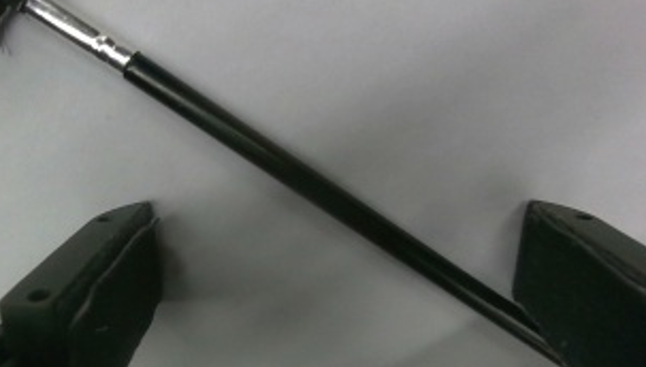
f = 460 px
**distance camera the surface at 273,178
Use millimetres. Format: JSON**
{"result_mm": 92}

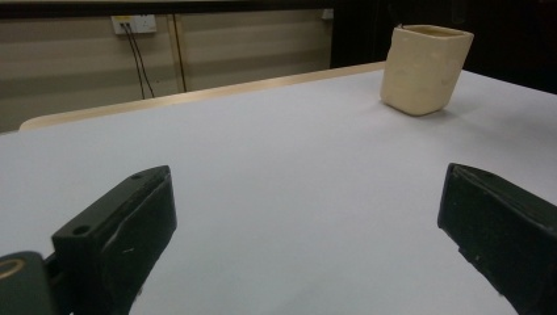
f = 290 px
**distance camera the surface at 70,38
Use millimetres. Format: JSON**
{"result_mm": 1137}

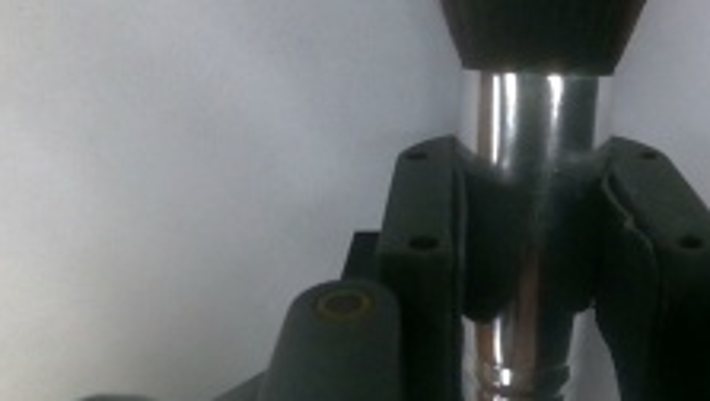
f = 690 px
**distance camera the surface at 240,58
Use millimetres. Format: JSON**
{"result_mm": 111}

